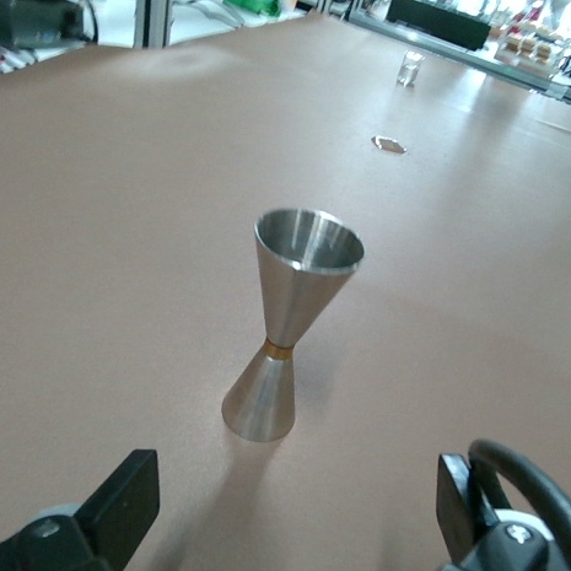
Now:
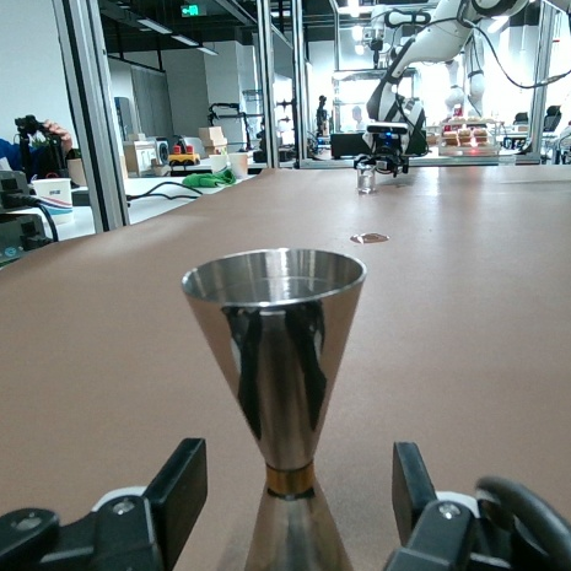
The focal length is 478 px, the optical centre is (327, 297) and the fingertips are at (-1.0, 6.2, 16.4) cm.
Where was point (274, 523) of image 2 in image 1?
[259, 371]
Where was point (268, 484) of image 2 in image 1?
[264, 349]
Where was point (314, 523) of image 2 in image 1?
[283, 378]
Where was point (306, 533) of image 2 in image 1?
[276, 383]
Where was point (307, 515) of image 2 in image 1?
[280, 373]
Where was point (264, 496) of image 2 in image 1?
[258, 354]
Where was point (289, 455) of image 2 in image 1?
[283, 338]
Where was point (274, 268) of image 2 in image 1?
[311, 231]
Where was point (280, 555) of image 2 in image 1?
[257, 389]
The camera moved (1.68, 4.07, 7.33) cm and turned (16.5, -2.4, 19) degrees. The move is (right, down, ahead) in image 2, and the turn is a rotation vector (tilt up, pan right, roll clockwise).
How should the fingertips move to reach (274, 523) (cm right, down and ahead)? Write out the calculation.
In image 1: (259, 371)
Lens distortion: small
With the camera's turn undone = (259, 371) rotated by (-16.5, 2.4, -19) degrees = (328, 537)
Disparity in x = 328 - 274 = 54 px
Pixels from centre = 328 - 327 = 1 px
Depth = (focal length * move right - pixels from centre * move ahead) / disparity = (478 * 1.68 - 1 * 7.33) / 54 = (803.04 - 7.33) / 54 = 795.71 / 54 = 14.7 cm
Right of the camera = (x - centre x) * depth / focal length = (274 - 327) * 14.7 / 478 = -1.6 cm
Down from the camera = (y - centre y) * depth / focal length = (523 - 297) * 14.7 / 478 = 7.0 cm
From the fingertips = (right, down, depth) - fingertips = (-1.6, 7.0, 14.7) - (-1.0, 6.2, 16.4) = (-0.6, 0.8, -1.7) cm
Would the fingertips close on that exact spot? yes
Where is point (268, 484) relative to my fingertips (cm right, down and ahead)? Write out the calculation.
In image 1: (264, 349)
Lens distortion: small
With the camera's turn undone = (264, 349) rotated by (-16.5, 2.4, -19) degrees = (326, 510)
Disparity in x = 326 - 268 = 58 px
Pixels from centre = 326 - 327 = -1 px
Depth = (focal length * move right - pixels from centre * move ahead) / disparity = (478 * 1.68 - (-1) * 7.33) / 58 = (803.04 - (-7.33)) / 58 = 810.37 / 58 = 14.0 cm
Right of the camera = (x - centre x) * depth / focal length = (268 - 327) * 14.0 / 478 = -1.7 cm
Down from the camera = (y - centre y) * depth / focal length = (484 - 297) * 14.0 / 478 = 5.5 cm
From the fingertips = (right, down, depth) - fingertips = (-1.7, 5.5, 14.0) - (-1.0, 6.2, 16.4) = (-0.7, -0.7, -2.4) cm
Would the fingertips close on that exact spot? yes
